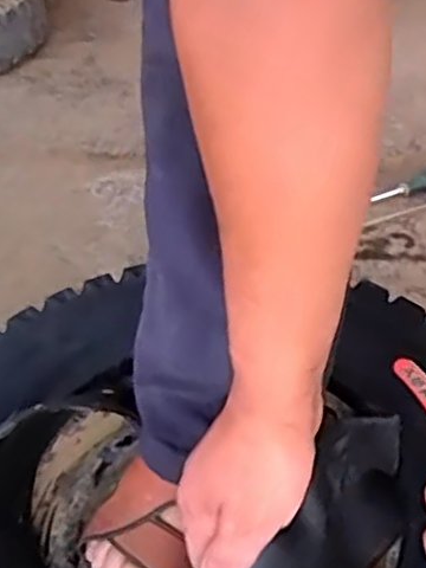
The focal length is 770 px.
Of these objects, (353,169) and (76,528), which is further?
(76,528)

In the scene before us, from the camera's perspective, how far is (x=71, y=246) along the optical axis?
1132mm

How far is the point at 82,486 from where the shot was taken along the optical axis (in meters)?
0.655

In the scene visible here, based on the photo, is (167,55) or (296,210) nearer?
(296,210)

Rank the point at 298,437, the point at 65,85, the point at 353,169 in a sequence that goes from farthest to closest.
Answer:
the point at 65,85, the point at 298,437, the point at 353,169

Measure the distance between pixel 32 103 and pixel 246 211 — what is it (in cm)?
119.5

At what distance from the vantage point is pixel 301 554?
509 millimetres

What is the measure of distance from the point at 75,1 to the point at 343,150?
176.8cm

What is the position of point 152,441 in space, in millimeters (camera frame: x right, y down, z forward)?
(-46, 119, 600)

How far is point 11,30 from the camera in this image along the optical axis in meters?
1.547

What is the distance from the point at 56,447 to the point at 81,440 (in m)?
0.025

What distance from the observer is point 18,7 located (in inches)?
61.95

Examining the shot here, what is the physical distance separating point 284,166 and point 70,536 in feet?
1.324

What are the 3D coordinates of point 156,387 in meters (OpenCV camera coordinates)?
(-0.042, 0.075, 0.580)

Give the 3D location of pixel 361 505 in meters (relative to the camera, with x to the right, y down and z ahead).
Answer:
(0.112, 0.165, 0.593)

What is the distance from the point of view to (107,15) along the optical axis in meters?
1.845

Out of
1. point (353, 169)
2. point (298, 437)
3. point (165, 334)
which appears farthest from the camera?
point (165, 334)

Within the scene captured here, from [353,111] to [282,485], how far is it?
0.217 meters

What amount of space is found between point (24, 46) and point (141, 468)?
48.20 inches

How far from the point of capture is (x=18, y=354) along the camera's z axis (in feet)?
2.337

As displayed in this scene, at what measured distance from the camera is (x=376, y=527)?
1.937 feet

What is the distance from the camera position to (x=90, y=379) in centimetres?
69.5
